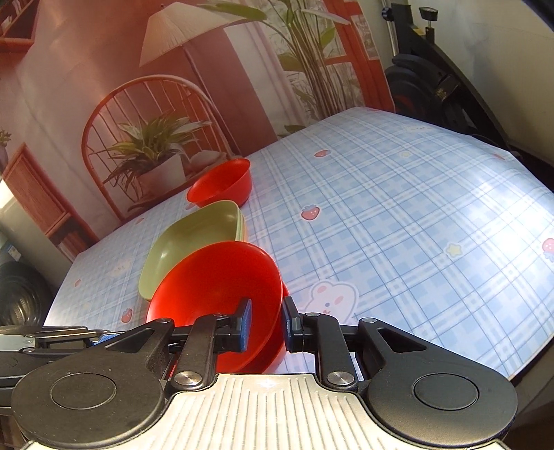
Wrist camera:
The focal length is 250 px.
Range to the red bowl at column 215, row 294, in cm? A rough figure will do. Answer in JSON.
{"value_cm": 20}

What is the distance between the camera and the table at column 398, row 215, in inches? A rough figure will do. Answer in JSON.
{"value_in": 10}

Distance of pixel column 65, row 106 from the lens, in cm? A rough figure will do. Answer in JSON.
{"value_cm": 47}

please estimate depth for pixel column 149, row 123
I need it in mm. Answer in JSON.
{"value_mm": 576}

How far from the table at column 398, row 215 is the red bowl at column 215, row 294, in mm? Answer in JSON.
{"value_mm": 205}

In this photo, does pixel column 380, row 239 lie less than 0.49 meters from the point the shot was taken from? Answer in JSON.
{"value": true}

